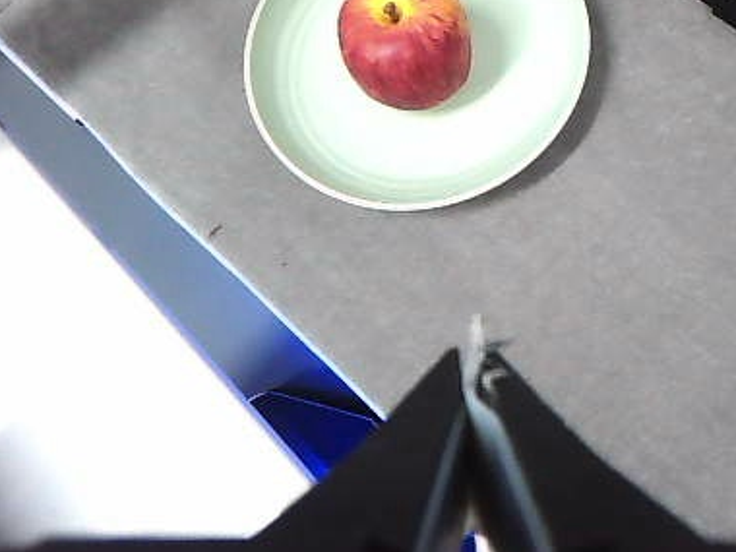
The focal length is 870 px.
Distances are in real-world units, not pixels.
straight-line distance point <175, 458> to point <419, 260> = 6 inches.
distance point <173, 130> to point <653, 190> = 11 inches.
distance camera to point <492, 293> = 18 inches.
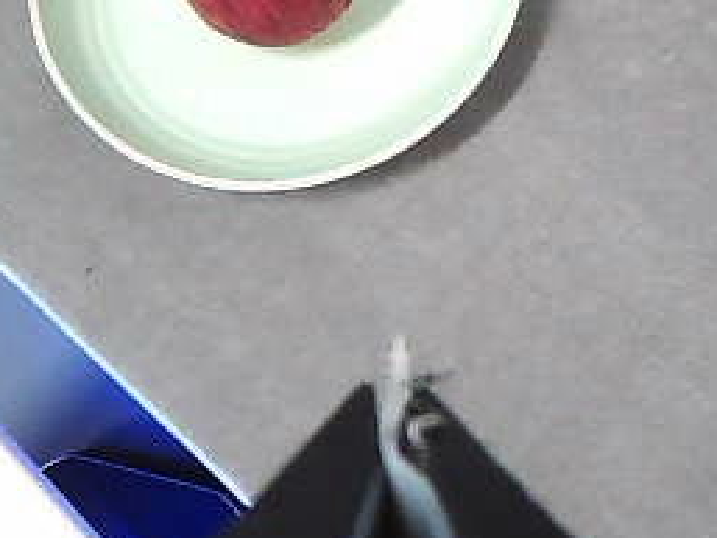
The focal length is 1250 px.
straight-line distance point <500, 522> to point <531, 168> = 15 inches.
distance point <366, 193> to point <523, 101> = 3 inches.
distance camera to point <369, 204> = 19 inches.
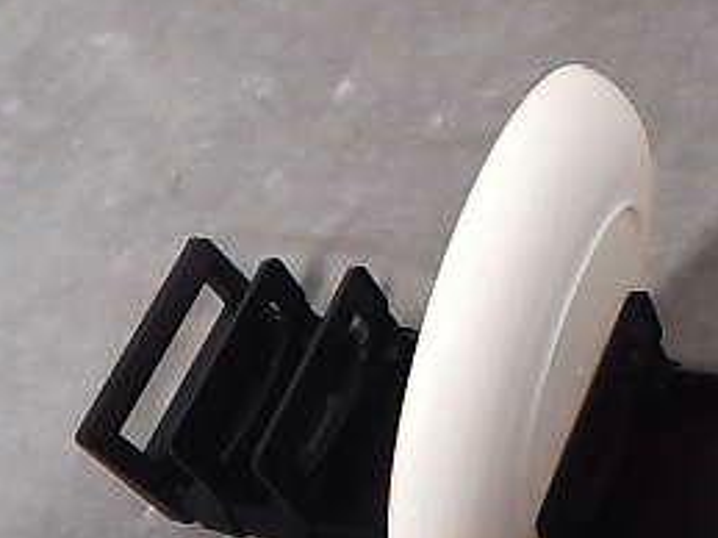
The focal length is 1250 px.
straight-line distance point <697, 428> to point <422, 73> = 12 inches.
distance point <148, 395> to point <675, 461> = 11 inches.
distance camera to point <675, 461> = 20 inches.
